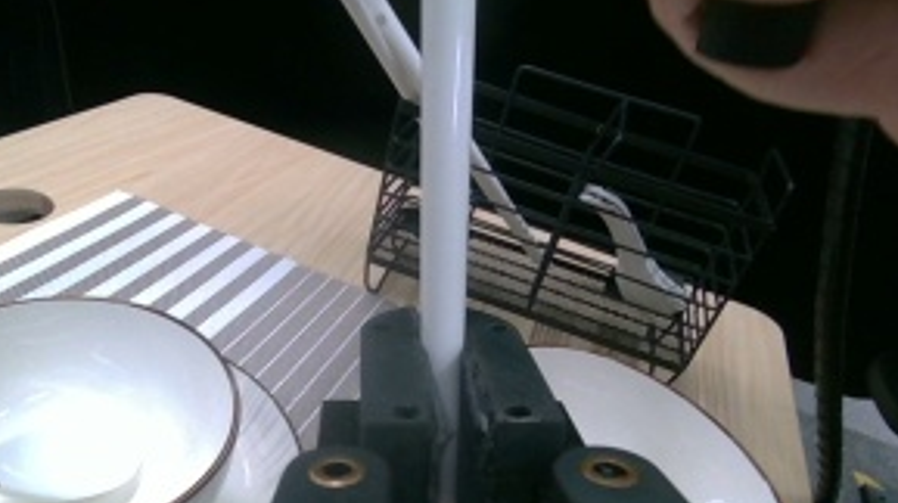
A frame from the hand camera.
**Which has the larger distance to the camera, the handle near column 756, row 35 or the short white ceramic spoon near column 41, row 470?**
short white ceramic spoon

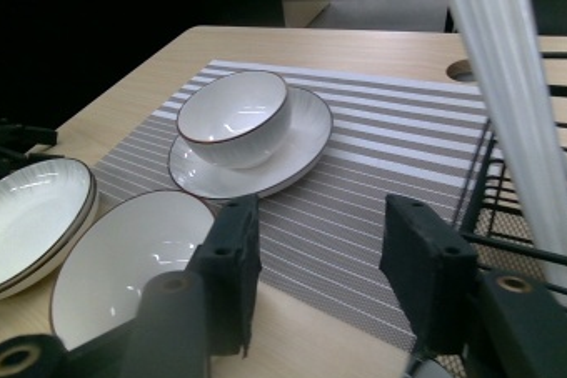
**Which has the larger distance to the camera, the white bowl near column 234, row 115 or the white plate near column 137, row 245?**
white bowl

